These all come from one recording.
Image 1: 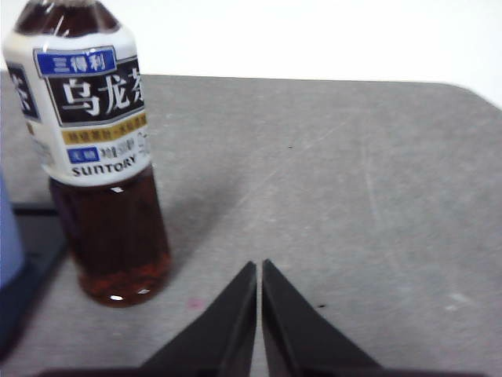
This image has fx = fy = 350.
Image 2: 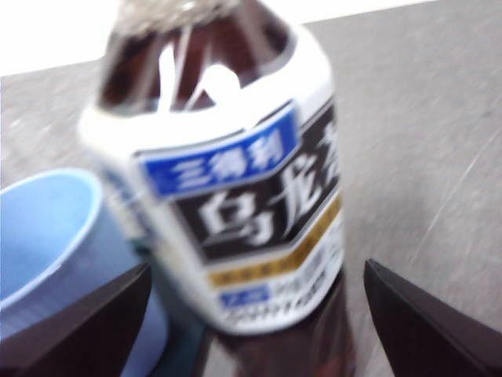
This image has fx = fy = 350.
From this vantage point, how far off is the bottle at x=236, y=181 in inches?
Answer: 3
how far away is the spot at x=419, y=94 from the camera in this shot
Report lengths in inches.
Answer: 14
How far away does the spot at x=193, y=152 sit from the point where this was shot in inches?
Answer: 3
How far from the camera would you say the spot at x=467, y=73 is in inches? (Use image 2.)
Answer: 14
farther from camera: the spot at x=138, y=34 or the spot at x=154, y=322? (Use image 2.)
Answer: spot at x=154, y=322
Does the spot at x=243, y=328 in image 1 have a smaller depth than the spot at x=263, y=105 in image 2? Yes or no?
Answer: No.
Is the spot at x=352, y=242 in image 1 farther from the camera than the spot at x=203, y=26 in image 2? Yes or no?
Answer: Yes.
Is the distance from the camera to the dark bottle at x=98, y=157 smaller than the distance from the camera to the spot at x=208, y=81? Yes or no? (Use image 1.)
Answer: Yes.
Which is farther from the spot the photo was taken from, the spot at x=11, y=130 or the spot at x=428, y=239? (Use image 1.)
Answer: spot at x=11, y=130
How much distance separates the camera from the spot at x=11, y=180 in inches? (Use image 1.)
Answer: 14
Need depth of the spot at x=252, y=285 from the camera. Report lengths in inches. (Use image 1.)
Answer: 4
